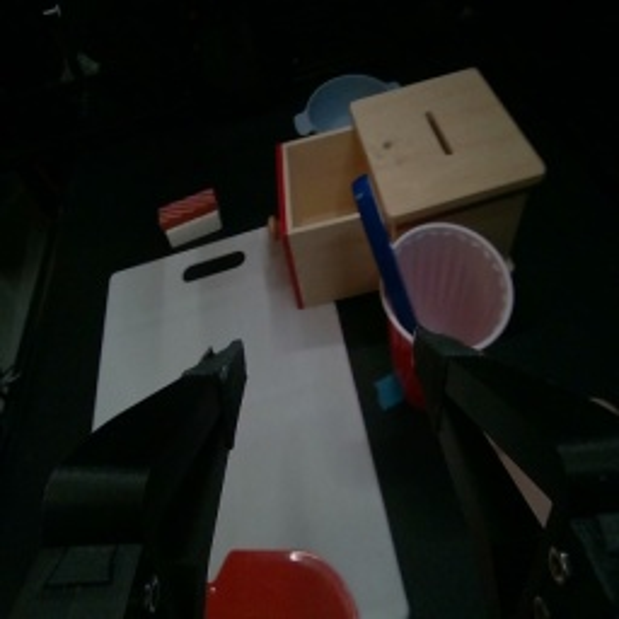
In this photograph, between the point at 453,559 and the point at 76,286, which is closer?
the point at 453,559

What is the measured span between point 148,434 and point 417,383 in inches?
11.17

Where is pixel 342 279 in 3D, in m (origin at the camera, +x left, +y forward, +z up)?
(-0.034, 0.428, 0.026)

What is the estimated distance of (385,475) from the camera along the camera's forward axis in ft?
1.131

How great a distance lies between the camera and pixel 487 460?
4.46 inches

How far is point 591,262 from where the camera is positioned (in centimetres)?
44.9

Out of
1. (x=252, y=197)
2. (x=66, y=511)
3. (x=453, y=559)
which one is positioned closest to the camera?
(x=66, y=511)

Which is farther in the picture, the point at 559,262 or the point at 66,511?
the point at 559,262

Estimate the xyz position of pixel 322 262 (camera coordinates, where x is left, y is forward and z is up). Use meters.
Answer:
(-0.012, 0.409, 0.039)

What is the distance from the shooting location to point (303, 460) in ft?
1.170

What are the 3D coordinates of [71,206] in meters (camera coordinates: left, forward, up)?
(0.372, 0.579, 0.120)

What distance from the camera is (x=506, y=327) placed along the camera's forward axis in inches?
16.30

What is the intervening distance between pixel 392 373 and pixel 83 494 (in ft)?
1.143

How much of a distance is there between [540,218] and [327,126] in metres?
0.330

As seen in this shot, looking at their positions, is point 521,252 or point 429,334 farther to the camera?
point 521,252

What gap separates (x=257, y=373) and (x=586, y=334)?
0.354 m

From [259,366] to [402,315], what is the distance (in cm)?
17.5

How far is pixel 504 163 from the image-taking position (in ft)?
1.226

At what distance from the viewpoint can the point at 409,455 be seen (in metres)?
0.352

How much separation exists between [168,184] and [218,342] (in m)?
0.263

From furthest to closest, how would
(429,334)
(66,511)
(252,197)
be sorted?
(252,197), (429,334), (66,511)

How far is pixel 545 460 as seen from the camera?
0.251ft

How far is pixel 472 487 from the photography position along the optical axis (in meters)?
0.109
